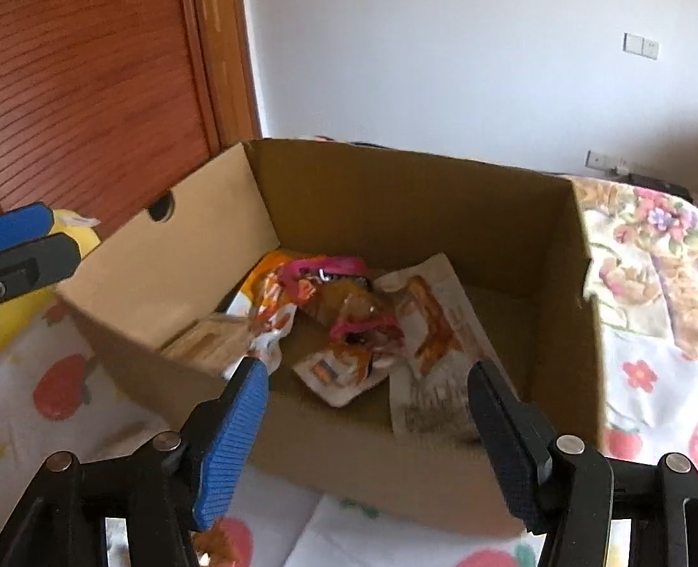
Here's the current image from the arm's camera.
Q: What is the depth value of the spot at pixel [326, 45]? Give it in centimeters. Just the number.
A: 165.8
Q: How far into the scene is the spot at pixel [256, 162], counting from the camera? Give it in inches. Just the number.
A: 14.0
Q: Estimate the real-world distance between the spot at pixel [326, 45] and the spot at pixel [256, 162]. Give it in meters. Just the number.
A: 1.661
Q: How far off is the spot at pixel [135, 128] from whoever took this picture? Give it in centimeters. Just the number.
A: 79.2
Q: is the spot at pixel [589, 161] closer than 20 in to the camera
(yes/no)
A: no
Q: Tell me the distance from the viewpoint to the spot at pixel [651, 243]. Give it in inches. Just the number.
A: 29.5
